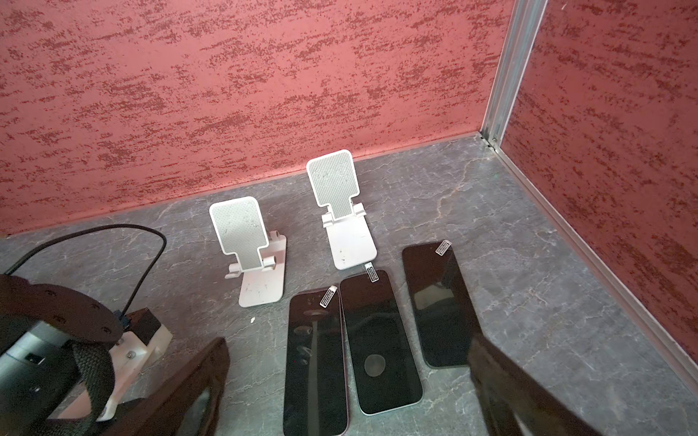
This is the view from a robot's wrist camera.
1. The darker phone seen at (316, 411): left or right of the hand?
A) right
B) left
B) left
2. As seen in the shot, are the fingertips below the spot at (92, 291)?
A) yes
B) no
A) yes
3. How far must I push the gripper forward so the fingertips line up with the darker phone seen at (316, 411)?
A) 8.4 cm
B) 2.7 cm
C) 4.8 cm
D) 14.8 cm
A) 8.4 cm
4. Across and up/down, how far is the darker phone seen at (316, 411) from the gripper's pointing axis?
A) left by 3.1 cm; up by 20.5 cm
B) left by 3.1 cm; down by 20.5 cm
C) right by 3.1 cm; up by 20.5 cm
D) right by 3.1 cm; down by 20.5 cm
B) left by 3.1 cm; down by 20.5 cm
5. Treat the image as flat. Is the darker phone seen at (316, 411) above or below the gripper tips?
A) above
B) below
B) below
